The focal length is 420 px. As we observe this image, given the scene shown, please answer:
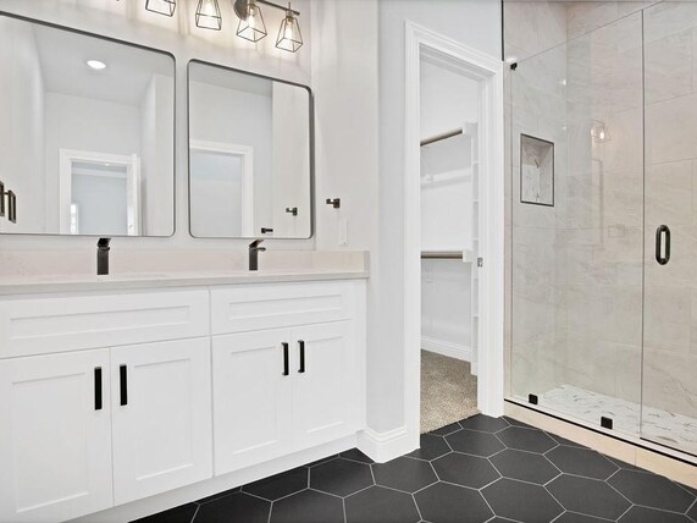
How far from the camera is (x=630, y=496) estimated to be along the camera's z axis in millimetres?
1678

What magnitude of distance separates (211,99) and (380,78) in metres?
0.87

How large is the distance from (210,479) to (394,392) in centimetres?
90

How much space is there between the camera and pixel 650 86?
2517 mm

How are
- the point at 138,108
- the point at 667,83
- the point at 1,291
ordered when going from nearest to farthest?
the point at 1,291
the point at 138,108
the point at 667,83

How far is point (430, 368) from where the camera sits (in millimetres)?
3387

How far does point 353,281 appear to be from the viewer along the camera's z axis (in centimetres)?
202

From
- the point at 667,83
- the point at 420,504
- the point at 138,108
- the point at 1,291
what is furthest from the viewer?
the point at 667,83

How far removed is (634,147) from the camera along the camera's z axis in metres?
2.58

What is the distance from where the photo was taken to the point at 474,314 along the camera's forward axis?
2.98 m

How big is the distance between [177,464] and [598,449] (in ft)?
6.42

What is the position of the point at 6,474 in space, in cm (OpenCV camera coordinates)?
(-106, 66, 130)

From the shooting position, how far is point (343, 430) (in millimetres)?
1975

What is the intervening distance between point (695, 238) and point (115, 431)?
3.02 meters

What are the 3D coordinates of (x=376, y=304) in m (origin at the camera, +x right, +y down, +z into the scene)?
(0.14, 0.21, 2.02)

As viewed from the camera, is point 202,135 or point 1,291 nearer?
point 1,291

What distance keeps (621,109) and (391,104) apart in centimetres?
166

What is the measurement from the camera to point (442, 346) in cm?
381

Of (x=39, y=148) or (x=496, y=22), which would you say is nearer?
(x=39, y=148)

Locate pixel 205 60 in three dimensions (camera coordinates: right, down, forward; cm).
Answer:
(-73, -103, 214)

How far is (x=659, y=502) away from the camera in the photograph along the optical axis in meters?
1.63

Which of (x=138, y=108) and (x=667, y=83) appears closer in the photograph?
(x=138, y=108)

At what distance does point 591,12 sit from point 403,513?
11.0 feet
